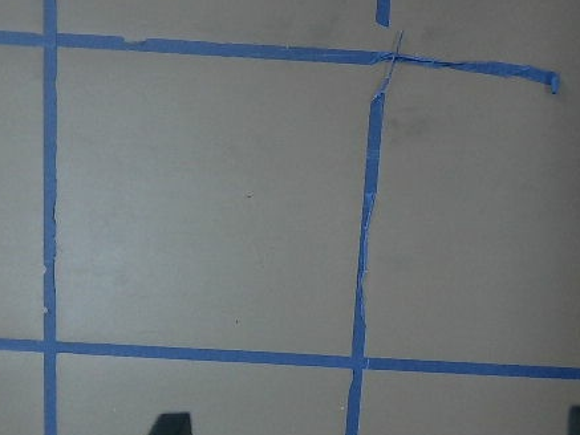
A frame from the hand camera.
What distance separates point x=171, y=300 from the camera? (Unit: mm) No need to be exact. Answer in a sentence. Point x=171, y=300 sits about 489 mm away.
What depth does the camera see point x=475, y=287 at? (Unit: mm) No need to be exact. Answer in a sentence. That's 474 mm.
What's the range from the camera to point x=554, y=259? (Unit: mm) No need to be exact. Tell me briefly. Depth: 467 mm.
what depth is point x=25, y=394 at
(Unit: mm) No need to be exact. Tell me briefly. 510 mm, roughly.
Report the depth value at point x=213, y=15. (Unit: mm) No need to be exact. Tell me briefly. About 449 mm.
How far away does point x=562, y=215 sit from the point where this was shot? (Unit: mm) No need to be exact. Tell me briefly. Close to 460 mm.
depth of point x=402, y=247
(Unit: mm) No need to be exact. Tell me briefly. Close to 472 mm.
